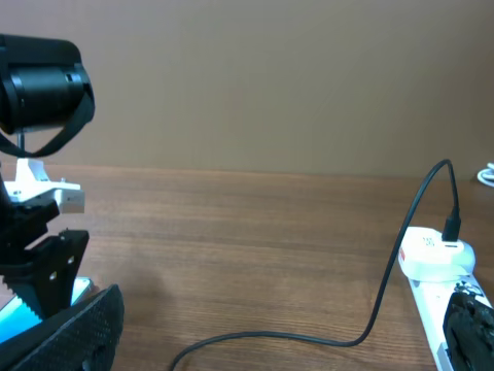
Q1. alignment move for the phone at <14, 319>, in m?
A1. 0.251 m to the left and 0.170 m down, then it's aligned.

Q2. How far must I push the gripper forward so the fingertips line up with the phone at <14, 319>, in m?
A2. The phone at <14, 319> is 0.152 m ahead.

